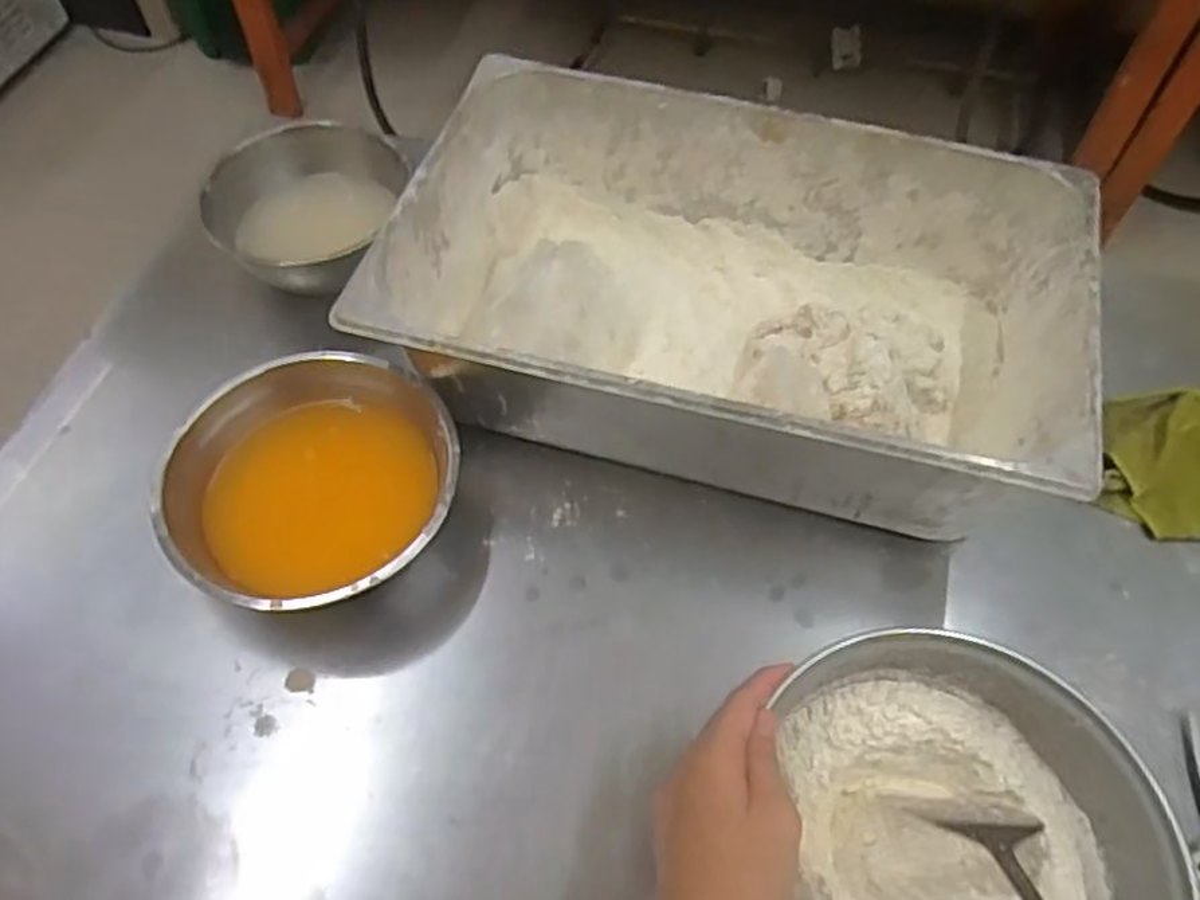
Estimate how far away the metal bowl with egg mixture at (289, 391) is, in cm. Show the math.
Opposite edges: (153, 485), (457, 485)
True span ~ 22.7 cm
Span in the image = 457 - 153 = 304 px
Focal length ~ 860 px
Distance from the camera = focal length * true span / span in the image = 860 * 22.7 / 304 = 64.2 cm
